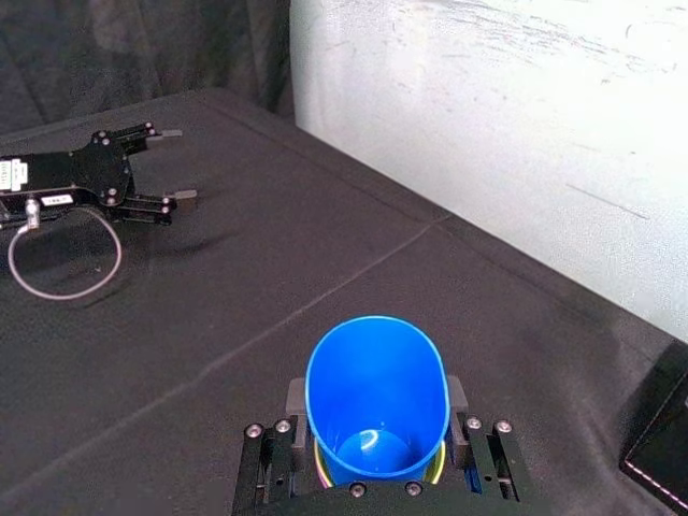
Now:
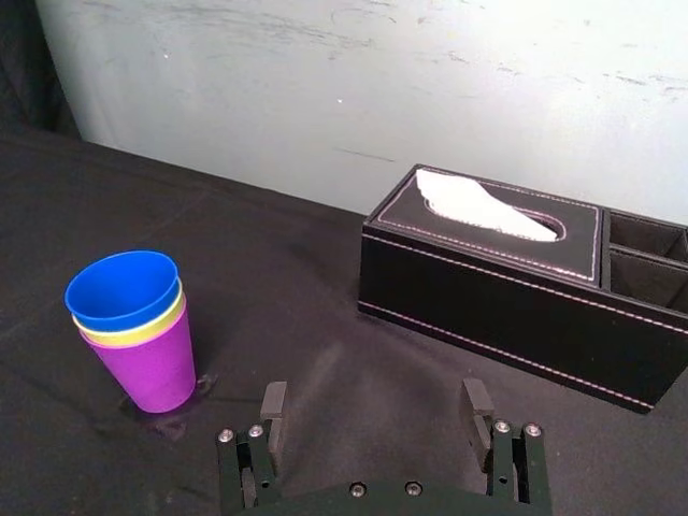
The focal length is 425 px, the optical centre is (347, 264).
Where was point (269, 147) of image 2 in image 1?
[485, 165]
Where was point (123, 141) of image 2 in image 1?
[329, 123]
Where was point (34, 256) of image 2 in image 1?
[253, 269]
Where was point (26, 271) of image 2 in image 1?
[245, 286]
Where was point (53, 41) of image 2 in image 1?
[292, 18]
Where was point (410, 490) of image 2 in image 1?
on the gripper
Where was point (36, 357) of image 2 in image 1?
[245, 404]
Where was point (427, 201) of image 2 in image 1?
out of view
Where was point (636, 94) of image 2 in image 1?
out of view
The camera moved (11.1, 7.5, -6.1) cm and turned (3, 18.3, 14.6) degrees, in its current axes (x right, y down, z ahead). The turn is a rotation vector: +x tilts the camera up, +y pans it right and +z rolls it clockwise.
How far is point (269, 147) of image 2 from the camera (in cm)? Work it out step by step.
Match in image 1: (485, 165)
Lens distortion: small
Corrected for the turn = (485, 165) rotated by (-3, -18.3, -14.6) degrees = (321, 179)
Shift in x = 321 - 269 = 52 px
Pixels from centre = 321 - 347 = -26 px
Depth = (focal length * move right - pixels from centre * move ahead) / shift = (425 * 11.1 - (-26) * (-6.1)) / 52 = (4717.5 - 158.6) / 52 = 4558.9 / 52 = 87.7 cm
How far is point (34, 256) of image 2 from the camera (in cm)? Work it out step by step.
Match in image 1: (253, 269)
Lens distortion: small
Corrected for the turn = (253, 269) rotated by (-3, -18.3, -14.6) degrees = (103, 339)
Shift in y = 339 - 256 = 83 px
Pixels from centre = 339 - 264 = 75 px
Depth = (focal length * move down - pixels from centre * move ahead) / shift = (425 * 7.5 - 75 * (-6.1)) / 83 = (3187.5 - (-457.5)) / 83 = 3645 / 83 = 43.9 cm
